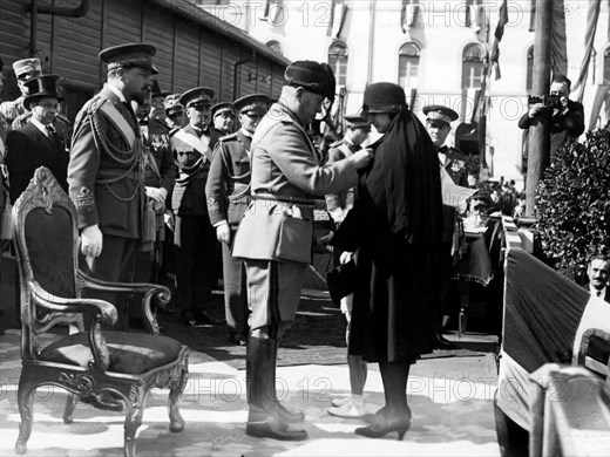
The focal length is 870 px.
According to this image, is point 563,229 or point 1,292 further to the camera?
point 1,292

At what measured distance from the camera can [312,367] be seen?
6.41 m

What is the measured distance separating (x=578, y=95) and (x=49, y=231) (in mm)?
10237

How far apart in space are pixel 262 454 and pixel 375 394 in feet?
5.14

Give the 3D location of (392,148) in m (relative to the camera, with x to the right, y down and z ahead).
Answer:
(0.48, -0.44, 4.74)

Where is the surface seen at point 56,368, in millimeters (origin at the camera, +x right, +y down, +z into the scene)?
(-1212, 685, 4205)

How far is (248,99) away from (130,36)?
7.98 metres

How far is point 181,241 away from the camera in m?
7.97

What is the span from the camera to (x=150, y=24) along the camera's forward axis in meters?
15.6

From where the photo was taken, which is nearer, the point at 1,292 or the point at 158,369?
the point at 158,369

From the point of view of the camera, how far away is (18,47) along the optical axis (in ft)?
38.1

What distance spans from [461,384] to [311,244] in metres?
1.89

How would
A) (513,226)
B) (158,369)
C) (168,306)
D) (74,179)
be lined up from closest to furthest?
(158,369) < (74,179) < (513,226) < (168,306)

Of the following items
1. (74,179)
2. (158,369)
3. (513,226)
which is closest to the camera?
(158,369)

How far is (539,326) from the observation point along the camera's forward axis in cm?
445

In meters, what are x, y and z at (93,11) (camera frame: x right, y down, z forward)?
(-3.36, -3.45, 13.65)

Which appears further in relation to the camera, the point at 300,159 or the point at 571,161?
the point at 571,161

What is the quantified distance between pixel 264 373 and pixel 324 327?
3.55 metres

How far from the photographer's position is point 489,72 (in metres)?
27.7

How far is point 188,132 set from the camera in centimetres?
808

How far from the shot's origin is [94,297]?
4.89 metres

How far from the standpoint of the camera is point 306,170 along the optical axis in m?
4.64

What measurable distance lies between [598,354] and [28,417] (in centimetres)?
273
